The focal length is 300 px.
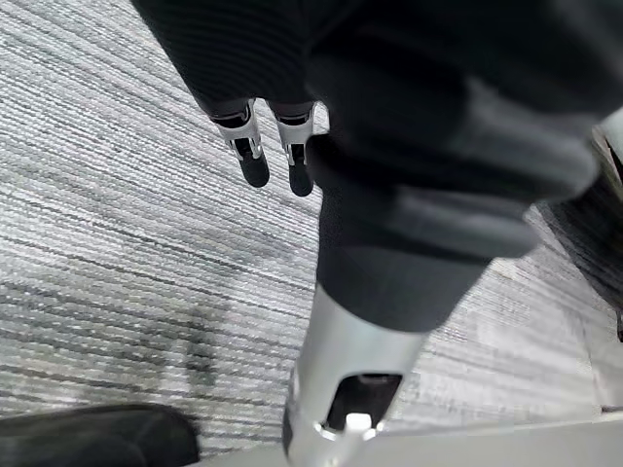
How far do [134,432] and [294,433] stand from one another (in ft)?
0.52

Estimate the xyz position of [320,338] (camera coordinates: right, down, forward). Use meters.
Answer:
(0.001, 0.020, 0.069)

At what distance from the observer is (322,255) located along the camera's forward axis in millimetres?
67

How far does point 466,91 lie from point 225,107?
8.9 centimetres

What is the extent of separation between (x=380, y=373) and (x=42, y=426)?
20.5 cm

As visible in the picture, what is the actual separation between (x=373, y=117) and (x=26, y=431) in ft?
0.76

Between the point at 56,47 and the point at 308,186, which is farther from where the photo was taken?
the point at 56,47

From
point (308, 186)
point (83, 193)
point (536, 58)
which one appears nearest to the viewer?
point (536, 58)

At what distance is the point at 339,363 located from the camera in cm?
6.7

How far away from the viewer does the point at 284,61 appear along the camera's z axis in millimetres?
75

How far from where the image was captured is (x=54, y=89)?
249 millimetres

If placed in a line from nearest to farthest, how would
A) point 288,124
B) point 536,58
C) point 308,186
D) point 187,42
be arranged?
1. point 536,58
2. point 187,42
3. point 288,124
4. point 308,186

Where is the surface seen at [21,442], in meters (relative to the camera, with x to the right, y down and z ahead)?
(-0.152, 0.098, 0.153)

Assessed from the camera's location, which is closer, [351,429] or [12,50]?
[351,429]

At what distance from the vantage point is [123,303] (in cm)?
22.6

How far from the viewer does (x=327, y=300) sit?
0.07 metres

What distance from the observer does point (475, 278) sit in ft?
0.20

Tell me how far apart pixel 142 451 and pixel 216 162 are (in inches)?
9.64

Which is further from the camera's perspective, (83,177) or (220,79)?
(83,177)

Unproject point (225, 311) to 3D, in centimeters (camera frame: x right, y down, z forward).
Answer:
(-8.0, 5.2, 26.2)

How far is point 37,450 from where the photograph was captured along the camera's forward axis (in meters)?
0.15

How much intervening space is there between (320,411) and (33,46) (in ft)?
1.19

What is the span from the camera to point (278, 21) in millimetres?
64
